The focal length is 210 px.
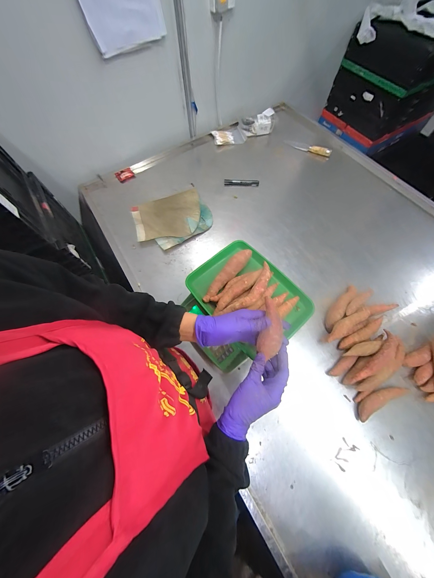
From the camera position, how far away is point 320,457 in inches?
19.33

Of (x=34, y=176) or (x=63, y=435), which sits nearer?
(x=63, y=435)

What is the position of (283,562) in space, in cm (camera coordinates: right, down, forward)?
(13.2, 54.2, 41.1)

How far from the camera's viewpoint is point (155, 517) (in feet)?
0.575

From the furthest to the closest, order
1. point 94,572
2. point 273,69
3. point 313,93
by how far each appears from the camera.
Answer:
point 313,93, point 273,69, point 94,572

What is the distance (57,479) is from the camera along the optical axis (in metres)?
0.142

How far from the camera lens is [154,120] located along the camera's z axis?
83.6cm

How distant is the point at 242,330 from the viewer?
1.277 ft

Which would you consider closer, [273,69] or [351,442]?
[351,442]

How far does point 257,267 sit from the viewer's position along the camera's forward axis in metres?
0.587

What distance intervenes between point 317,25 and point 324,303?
1.523m

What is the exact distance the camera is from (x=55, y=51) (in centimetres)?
54.5

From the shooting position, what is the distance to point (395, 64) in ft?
3.189

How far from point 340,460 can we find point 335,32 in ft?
6.367

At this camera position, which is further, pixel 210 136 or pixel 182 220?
pixel 210 136

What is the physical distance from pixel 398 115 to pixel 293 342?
53.95 inches

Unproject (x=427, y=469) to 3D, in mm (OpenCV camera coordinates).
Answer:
(482, 413, 477)

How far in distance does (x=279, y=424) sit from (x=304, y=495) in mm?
144

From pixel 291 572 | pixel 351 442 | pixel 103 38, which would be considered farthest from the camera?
pixel 103 38

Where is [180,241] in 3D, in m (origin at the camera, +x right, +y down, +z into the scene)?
(-0.133, -0.171, 0.749)

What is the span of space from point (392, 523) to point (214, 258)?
72.1cm

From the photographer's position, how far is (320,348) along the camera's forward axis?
1.956ft

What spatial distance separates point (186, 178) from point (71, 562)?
3.166 ft
